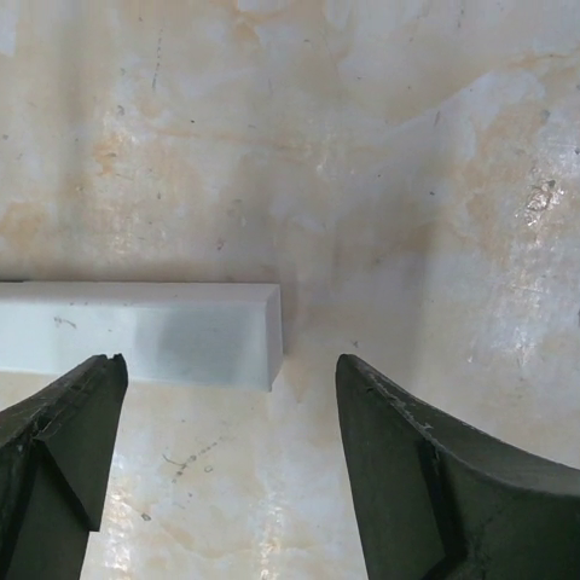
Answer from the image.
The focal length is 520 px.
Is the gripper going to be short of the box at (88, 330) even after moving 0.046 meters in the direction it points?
no

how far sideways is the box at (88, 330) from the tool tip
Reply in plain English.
For the fingers to line up with the box at (88, 330), the hand should shift 0.046 meters left.

